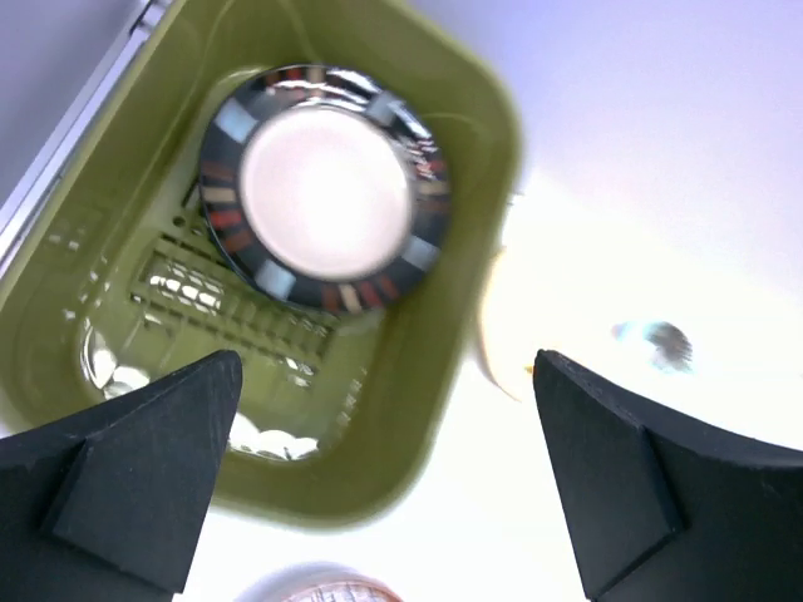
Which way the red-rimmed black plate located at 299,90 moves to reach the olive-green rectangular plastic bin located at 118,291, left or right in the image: left.
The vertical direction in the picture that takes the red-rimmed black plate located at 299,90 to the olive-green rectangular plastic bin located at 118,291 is down.
